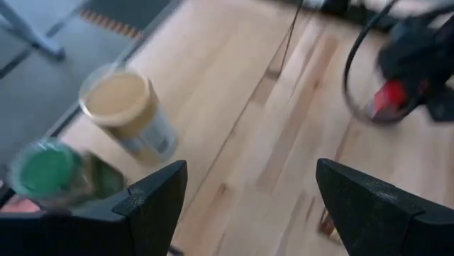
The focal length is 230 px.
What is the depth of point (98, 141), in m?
0.295
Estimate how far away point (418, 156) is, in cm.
43.2
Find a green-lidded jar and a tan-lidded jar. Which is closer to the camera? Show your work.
Green-lidded jar: pixel (62, 177), depth ≈ 16.7 cm
Tan-lidded jar: pixel (118, 102), depth ≈ 19.3 cm
Depths: 16.7 < 19.3
Closer: green-lidded jar
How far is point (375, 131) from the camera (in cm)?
45.6
